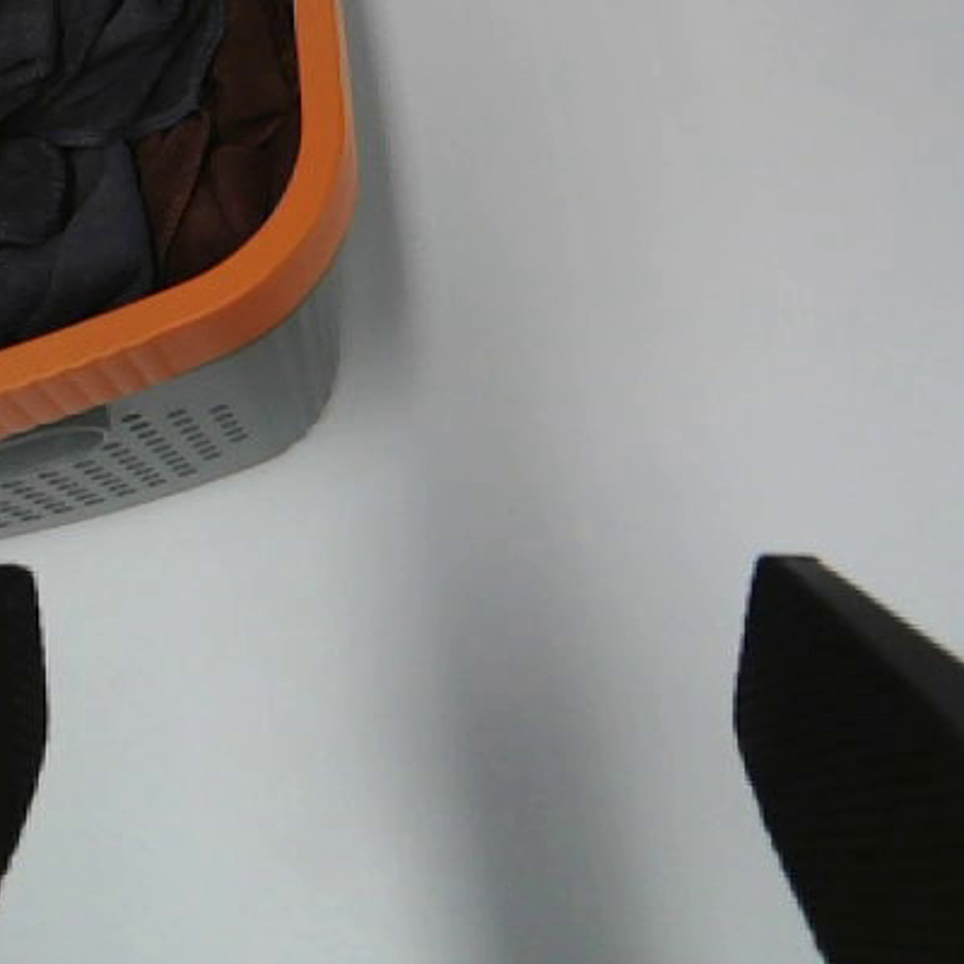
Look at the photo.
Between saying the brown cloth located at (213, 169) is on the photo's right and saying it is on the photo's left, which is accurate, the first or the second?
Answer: the second
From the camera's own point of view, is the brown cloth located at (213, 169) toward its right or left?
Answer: left
